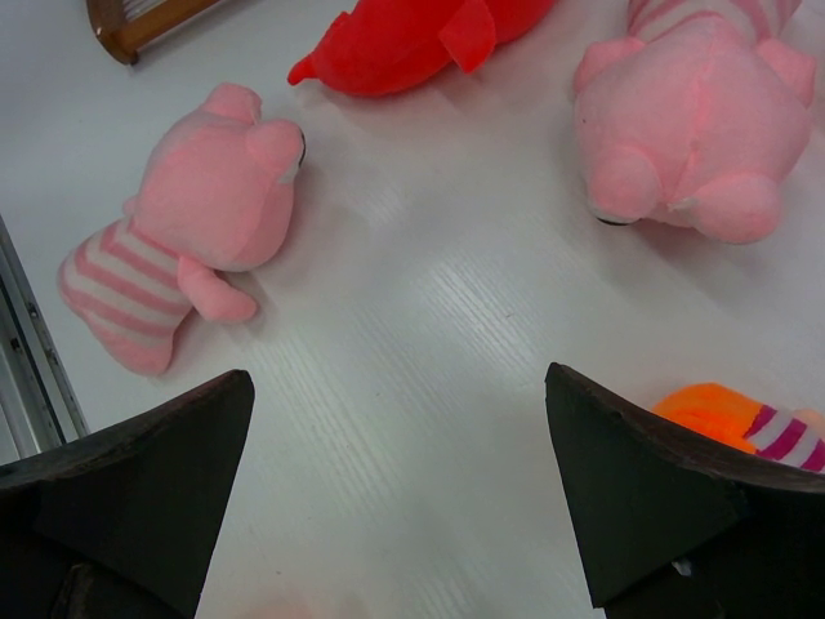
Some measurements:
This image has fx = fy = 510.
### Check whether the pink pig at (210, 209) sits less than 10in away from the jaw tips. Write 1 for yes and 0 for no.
1

